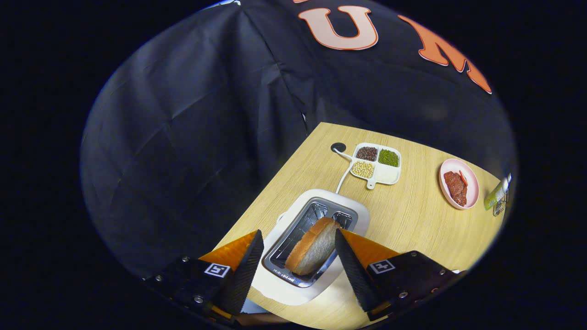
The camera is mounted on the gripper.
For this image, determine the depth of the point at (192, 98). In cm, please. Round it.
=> 44 centimeters
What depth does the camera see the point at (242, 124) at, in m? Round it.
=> 0.71 meters
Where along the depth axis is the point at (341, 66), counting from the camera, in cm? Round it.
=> 48 centimeters
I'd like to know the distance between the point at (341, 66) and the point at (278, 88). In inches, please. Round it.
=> 14 inches
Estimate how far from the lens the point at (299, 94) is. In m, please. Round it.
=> 0.73 meters
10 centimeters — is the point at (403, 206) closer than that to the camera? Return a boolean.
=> False
